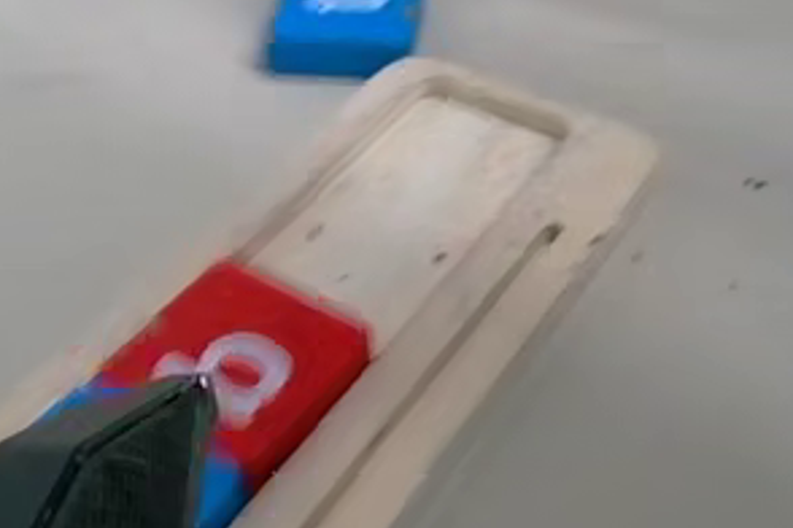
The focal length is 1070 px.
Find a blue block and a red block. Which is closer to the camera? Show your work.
Blue block: pixel (343, 20), depth ≈ 21.8 cm
Red block: pixel (279, 356), depth ≈ 15.7 cm
Compare the depths: 15.7 < 21.8
Answer: red block
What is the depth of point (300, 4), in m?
0.22
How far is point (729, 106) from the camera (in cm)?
21.5
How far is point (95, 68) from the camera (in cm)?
21.9
